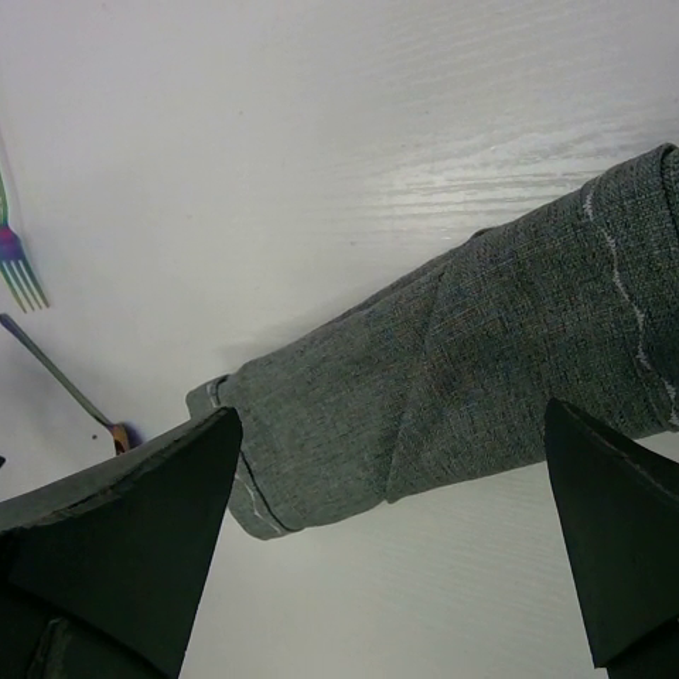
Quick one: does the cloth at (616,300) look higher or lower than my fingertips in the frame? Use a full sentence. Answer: The cloth at (616,300) is higher in the frame.
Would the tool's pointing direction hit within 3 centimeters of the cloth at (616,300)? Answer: No.
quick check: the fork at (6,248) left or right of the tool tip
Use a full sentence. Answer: From the hand's current position, the fork at (6,248) is to the left.
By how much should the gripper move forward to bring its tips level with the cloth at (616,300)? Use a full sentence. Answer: Only counting the approach direction, the cloth at (616,300) is forward of the fingertip plane by 3.3 centimeters.
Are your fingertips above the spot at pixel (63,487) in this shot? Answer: Yes.
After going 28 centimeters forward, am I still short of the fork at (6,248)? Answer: No.
